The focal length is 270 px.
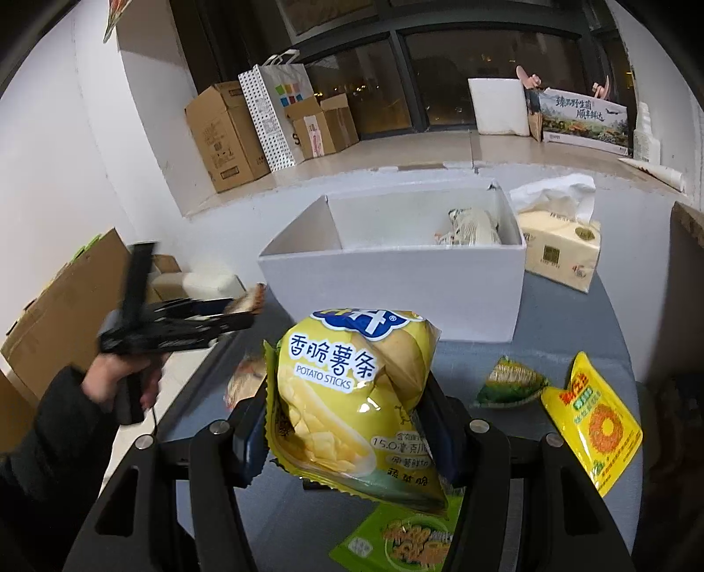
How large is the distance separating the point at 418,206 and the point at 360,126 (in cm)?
74.3

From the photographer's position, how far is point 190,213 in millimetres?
796

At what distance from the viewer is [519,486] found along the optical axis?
14.5 centimetres

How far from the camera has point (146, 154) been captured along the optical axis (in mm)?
643

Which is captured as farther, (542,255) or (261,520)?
(542,255)

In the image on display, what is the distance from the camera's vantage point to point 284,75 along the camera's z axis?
674mm

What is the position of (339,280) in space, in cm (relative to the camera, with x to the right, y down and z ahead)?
(-0.7, -2.4, 27.5)

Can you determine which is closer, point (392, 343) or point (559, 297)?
point (392, 343)

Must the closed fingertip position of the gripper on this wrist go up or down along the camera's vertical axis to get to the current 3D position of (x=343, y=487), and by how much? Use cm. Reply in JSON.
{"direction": "down", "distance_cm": 2.3}

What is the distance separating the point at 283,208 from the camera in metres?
0.613

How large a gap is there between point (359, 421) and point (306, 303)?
251mm

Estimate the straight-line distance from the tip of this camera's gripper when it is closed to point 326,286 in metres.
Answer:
0.169

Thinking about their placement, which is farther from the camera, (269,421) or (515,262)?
(515,262)

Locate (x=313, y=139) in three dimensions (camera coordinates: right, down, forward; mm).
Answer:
(-107, -537, 763)

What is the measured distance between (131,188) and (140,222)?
195 millimetres

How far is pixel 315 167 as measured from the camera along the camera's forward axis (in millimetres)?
649

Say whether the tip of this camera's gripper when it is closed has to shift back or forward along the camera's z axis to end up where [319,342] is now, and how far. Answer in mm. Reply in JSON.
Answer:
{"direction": "back", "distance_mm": 37}

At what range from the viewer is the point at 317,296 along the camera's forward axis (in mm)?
304

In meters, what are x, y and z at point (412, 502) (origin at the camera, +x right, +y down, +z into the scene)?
(0.022, 0.066, 0.071)

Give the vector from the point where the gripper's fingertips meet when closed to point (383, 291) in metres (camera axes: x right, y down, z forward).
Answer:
(0.034, -0.049, 0.135)

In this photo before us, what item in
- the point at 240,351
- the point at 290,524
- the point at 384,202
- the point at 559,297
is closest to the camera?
the point at 290,524

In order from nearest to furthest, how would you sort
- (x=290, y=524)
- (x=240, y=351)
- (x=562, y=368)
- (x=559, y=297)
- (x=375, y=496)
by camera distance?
(x=375, y=496)
(x=290, y=524)
(x=562, y=368)
(x=559, y=297)
(x=240, y=351)

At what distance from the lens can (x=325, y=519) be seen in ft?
0.565

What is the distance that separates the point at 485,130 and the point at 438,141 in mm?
163

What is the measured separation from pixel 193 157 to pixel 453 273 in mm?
1002

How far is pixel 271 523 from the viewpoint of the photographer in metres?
0.175

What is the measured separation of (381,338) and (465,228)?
0.250m
